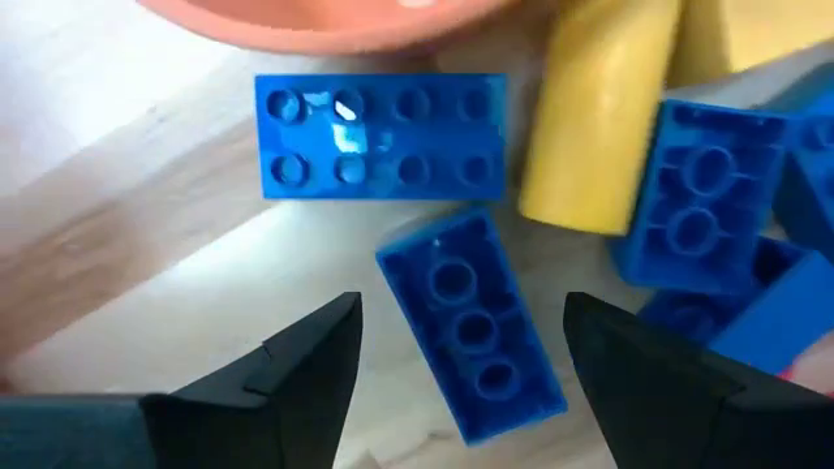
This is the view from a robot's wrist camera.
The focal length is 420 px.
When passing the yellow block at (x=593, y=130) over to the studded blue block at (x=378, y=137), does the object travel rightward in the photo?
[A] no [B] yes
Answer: [A]
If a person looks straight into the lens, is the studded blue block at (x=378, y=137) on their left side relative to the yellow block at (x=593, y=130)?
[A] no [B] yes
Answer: [A]
